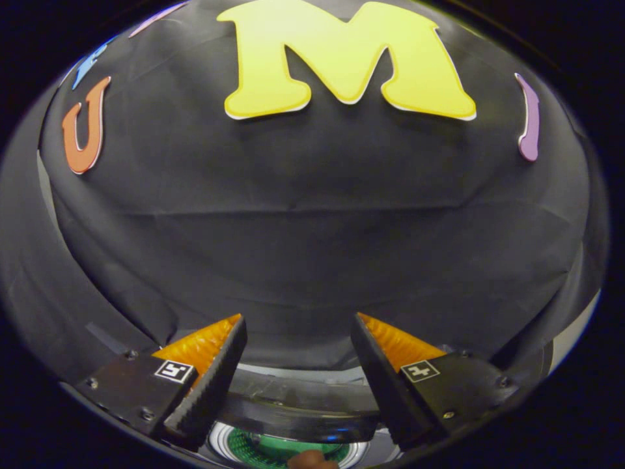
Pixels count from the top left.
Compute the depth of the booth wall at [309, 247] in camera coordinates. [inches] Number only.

15

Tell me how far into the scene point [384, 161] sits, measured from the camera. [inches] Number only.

11

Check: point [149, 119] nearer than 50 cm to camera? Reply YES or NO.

YES

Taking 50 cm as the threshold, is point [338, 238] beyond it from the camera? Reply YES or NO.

NO

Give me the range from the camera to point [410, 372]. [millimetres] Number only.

65

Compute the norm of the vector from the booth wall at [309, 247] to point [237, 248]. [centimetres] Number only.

14

